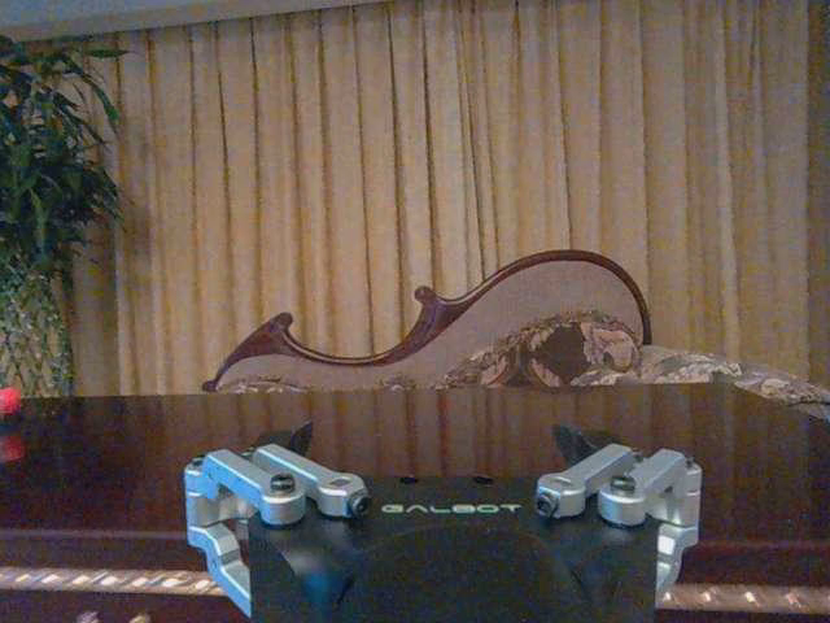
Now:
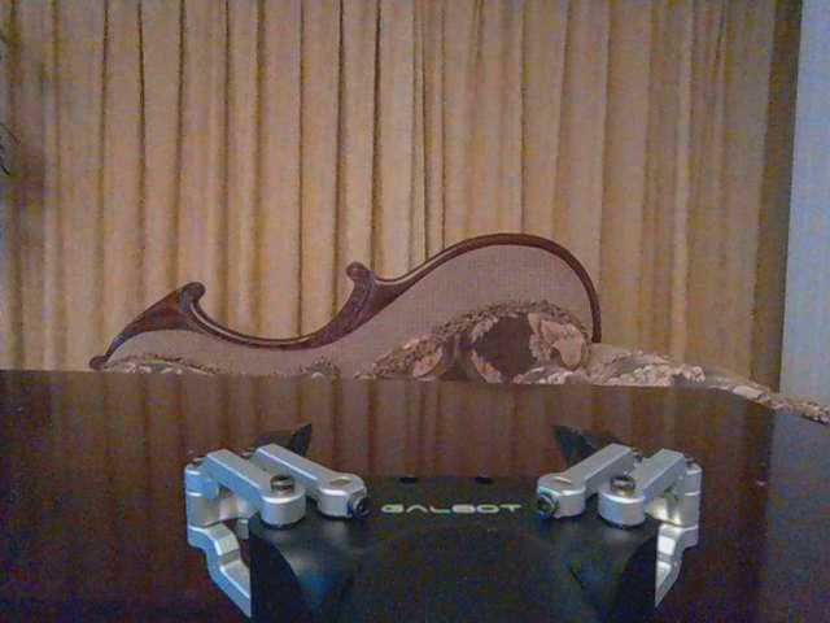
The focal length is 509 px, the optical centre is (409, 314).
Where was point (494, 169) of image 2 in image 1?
[541, 189]
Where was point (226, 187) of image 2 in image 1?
[300, 225]
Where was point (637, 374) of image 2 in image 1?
[682, 372]
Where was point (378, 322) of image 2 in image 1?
[445, 338]
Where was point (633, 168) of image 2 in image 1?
[675, 176]
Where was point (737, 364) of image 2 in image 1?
[794, 355]
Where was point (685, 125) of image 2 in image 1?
[723, 131]
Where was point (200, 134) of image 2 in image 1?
[276, 181]
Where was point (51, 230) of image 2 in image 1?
[156, 274]
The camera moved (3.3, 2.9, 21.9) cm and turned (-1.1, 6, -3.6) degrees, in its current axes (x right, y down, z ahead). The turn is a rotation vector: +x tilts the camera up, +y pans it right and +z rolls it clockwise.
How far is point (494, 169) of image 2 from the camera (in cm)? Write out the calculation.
In image 1: (541, 189)
Lens distortion: small
With the camera's turn undone = (541, 189) rotated by (1.1, -6, 3.6) degrees = (494, 188)
Parallax in y = 188 - 169 = 19 px
Pixels from centre = 188 - 314 = -126 px
Depth = (focal length * move down - pixels from centre * move ahead) / parallax = (509 * 2.9 - (-126) * 21.9) / 19 = (1476.1 - (-2759.4)) / 19 = 4235.5 / 19 = 222.9 cm
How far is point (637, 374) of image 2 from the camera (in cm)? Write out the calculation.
In image 1: (682, 372)
Lens distortion: small
With the camera's turn undone = (682, 372) rotated by (1.1, -6, 3.6) degrees = (613, 374)
Parallax in x = 613 - 637 = -24 px
Pixels from centre = 613 - 409 = 204 px
Depth = (focal length * move right - pixels from centre * move ahead) / parallax = (509 * 3.3 - 204 * 21.9) / (-24) = (1679.7 - 4467.6) / (-24) = -2787.9 / (-24) = 116.2 cm
